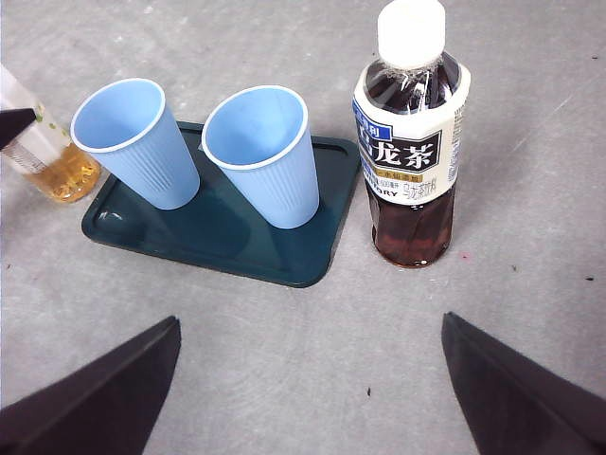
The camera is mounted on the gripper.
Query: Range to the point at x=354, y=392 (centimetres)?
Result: Looking through the camera, the point at x=354, y=392 is about 31.6 cm away.
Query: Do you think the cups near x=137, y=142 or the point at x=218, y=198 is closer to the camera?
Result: Depth-wise, of the cups near x=137, y=142 and the point at x=218, y=198, the nearer is the cups near x=137, y=142.
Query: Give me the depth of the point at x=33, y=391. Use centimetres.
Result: Looking through the camera, the point at x=33, y=391 is about 36.5 cm away.
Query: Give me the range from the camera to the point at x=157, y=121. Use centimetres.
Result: The z-distance from the camera to the point at x=157, y=121 is 35.0 cm.
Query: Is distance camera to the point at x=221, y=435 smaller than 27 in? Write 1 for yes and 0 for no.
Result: 1
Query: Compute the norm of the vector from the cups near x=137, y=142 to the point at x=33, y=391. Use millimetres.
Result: From the cups near x=137, y=142 to the point at x=33, y=391 it is 232 mm.
